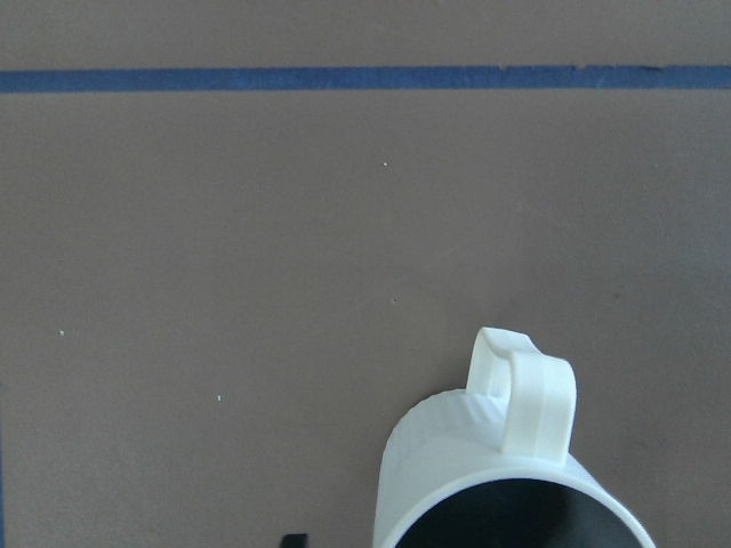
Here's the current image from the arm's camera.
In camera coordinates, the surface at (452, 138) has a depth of 23cm.
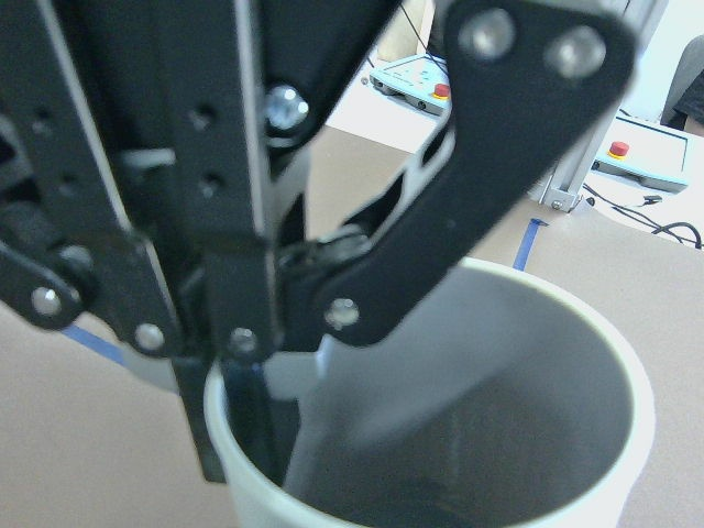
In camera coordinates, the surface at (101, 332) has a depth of 35cm.
